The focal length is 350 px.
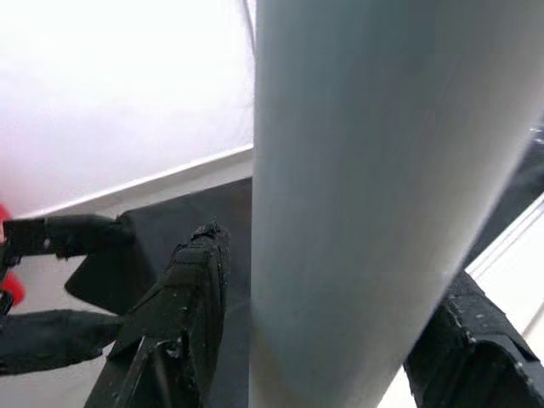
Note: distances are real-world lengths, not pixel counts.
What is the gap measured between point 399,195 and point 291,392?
0.047m

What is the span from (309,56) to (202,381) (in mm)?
61

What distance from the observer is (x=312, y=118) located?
4.9 centimetres

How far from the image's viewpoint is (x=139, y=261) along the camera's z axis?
0.282 meters

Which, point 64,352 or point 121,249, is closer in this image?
point 64,352

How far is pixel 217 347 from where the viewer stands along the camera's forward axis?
79mm

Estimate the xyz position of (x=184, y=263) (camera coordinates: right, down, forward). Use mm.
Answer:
(-19, 13, 76)

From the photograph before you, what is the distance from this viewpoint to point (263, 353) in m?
0.072

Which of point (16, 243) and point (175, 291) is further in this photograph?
point (16, 243)

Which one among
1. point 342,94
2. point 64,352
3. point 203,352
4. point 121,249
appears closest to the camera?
point 342,94

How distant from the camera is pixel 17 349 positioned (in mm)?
152

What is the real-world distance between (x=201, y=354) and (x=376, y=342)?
0.033 meters

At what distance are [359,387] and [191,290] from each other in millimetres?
38

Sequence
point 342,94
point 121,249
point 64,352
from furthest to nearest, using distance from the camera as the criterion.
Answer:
point 121,249
point 64,352
point 342,94

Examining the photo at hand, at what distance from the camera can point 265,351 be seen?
0.071 metres

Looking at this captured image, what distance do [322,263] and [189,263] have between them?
34 millimetres

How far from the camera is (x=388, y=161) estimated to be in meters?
0.048

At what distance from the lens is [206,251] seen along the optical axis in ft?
0.264

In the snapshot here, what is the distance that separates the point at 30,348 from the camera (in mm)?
156

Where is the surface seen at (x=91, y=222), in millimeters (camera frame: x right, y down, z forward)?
(-140, 15, 268)

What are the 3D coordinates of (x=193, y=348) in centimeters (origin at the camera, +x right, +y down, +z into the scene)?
(-1.4, 2.6, 6.2)
